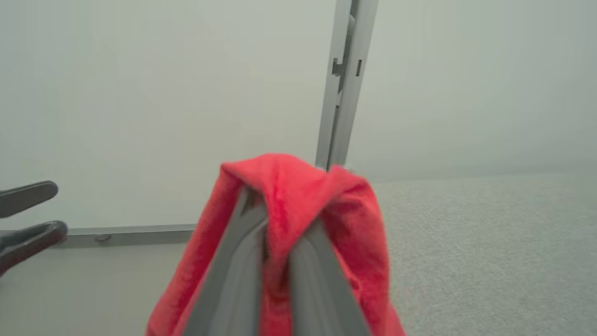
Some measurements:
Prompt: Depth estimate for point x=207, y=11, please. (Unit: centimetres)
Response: 54.5 centimetres

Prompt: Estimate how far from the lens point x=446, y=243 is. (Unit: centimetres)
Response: 38.3 centimetres

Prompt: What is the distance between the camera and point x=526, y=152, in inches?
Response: 34.1 inches

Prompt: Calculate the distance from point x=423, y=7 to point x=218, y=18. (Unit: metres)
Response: 0.406 metres

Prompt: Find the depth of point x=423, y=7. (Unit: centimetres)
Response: 62.7 centimetres

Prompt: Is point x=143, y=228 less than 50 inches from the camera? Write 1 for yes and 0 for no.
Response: 1

